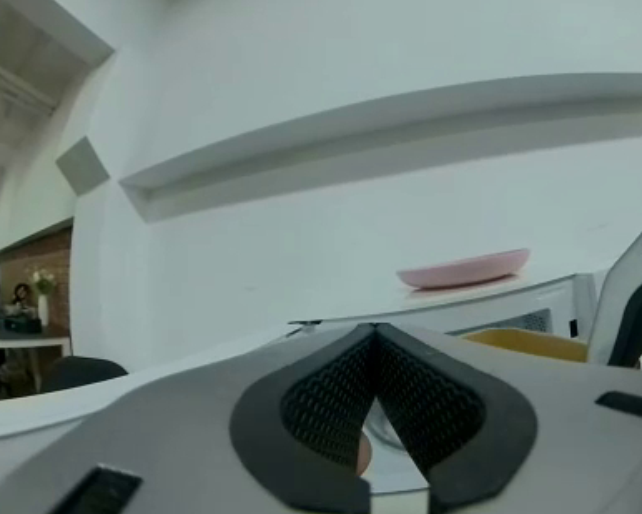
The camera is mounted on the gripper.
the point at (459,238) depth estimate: 61.4 centimetres.
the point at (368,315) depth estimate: 28.1 centimetres.
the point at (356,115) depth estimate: 61.7 centimetres.
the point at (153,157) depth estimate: 85.4 centimetres.
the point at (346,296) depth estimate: 73.0 centimetres.
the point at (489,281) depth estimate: 32.0 centimetres.
